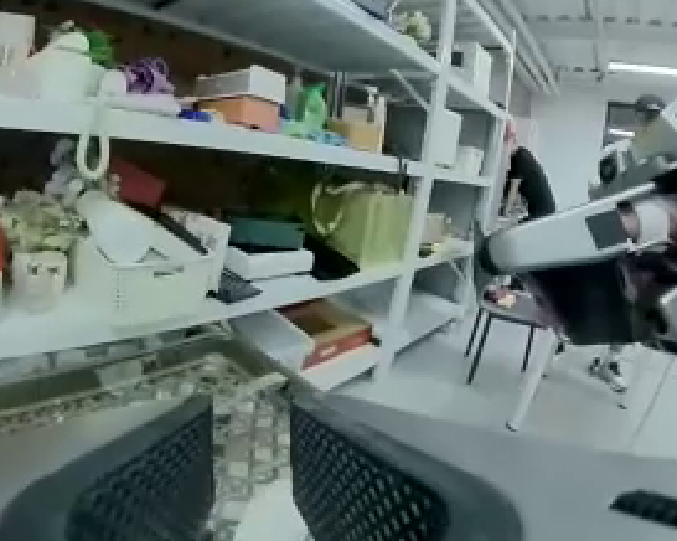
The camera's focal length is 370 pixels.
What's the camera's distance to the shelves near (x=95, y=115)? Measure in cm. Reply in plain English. From the lens, the shelves near (x=95, y=115) is about 50.0cm away.
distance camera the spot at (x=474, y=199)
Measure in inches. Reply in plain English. From where the picture was taken, the spot at (x=474, y=199) is about 94.3in away.
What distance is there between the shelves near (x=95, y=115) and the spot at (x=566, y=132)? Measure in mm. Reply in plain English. Taking depth into account, the shelves near (x=95, y=115) and the spot at (x=566, y=132) are 5812mm apart.
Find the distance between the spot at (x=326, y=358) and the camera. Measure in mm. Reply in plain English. Measured from the camera, the spot at (x=326, y=358) is 1529mm away.
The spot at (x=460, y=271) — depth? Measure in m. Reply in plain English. The spot at (x=460, y=271) is at a depth of 2.538m.
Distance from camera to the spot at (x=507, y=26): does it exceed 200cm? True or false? True
